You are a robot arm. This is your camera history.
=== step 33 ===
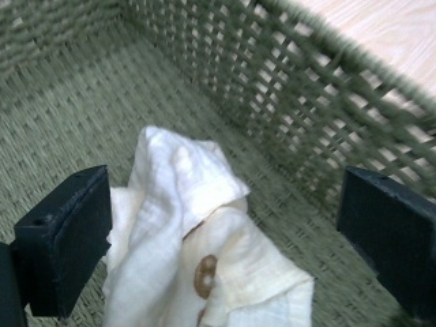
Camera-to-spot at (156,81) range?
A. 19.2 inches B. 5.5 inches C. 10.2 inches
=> C
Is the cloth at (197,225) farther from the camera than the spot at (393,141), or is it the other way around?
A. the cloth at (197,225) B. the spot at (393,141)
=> A
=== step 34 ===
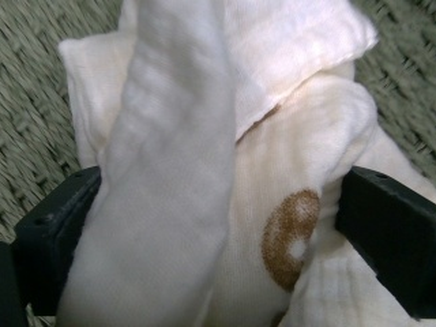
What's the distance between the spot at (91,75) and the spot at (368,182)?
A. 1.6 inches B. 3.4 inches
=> B
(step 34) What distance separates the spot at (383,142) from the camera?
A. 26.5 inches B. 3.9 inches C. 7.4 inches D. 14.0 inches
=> B
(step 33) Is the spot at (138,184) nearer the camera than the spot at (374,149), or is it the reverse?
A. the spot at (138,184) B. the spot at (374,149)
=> B
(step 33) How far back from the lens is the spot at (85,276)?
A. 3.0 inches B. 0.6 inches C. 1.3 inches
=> A
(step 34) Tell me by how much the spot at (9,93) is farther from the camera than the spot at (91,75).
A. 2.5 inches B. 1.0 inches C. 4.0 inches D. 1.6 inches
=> B
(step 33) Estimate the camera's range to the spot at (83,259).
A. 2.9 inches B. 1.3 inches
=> A
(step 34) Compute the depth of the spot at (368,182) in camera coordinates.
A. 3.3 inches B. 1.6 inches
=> A
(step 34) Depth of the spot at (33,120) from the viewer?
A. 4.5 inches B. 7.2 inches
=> A
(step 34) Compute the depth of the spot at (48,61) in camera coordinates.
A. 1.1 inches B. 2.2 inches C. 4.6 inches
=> C
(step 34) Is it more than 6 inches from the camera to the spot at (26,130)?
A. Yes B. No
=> B
